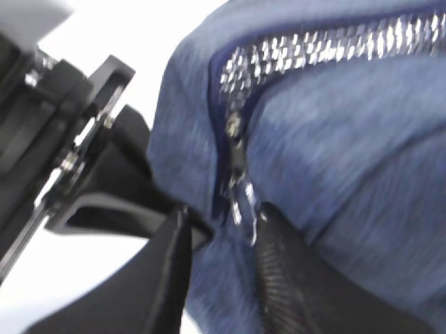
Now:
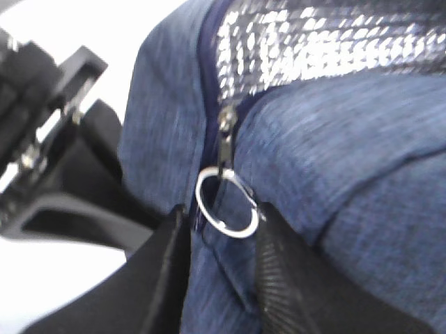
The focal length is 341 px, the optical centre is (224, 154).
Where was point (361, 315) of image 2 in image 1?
on the gripper
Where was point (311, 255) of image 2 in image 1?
on the gripper
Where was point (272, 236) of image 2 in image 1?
on the gripper
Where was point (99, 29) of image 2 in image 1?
[113, 46]
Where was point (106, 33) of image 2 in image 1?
[120, 49]
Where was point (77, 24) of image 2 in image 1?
[93, 43]
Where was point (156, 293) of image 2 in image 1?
on the gripper
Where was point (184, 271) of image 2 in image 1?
on the gripper
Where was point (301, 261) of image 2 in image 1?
on the gripper
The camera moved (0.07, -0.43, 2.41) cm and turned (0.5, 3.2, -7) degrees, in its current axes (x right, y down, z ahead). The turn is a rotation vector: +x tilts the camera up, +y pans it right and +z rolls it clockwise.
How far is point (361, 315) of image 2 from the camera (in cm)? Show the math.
In image 1: it moves with the camera, so can't triangulate
Estimated depth ≈ 6.0 cm
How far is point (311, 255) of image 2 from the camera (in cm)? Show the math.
In image 1: it moves with the camera, so can't triangulate
Estimated depth ≈ 8.4 cm
